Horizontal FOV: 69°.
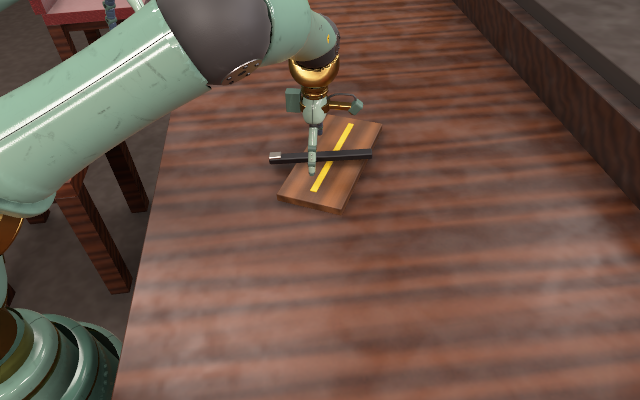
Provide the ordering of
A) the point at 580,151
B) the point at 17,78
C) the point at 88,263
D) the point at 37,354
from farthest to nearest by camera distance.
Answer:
the point at 17,78
the point at 88,263
the point at 580,151
the point at 37,354

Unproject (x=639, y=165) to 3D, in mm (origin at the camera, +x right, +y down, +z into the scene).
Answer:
(433, -47, 629)

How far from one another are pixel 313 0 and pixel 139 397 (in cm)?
108.4

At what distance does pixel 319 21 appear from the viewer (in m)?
0.495

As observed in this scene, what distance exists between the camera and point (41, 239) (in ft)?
5.589

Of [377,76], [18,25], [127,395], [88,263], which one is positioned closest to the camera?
[127,395]

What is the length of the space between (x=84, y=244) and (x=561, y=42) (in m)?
1.290

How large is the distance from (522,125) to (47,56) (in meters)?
2.941

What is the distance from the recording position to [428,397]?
0.463 meters

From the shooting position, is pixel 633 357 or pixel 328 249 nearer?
pixel 633 357

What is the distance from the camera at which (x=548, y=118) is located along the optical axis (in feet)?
2.646

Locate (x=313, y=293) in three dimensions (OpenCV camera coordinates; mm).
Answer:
(-8, 113, 559)

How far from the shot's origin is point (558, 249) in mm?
594

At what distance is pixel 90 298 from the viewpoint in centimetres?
150.3

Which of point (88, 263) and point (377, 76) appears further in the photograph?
point (88, 263)

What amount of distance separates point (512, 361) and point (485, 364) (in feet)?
0.095

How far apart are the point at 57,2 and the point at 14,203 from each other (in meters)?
2.211

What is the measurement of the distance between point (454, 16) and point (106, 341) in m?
1.081

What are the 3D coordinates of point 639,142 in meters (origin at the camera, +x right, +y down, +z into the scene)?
(0.430, -0.077, 0.624)

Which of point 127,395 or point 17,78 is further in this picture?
point 17,78

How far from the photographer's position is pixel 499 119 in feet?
2.657

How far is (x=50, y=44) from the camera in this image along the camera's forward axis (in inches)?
115.74

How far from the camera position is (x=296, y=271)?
58.5 cm
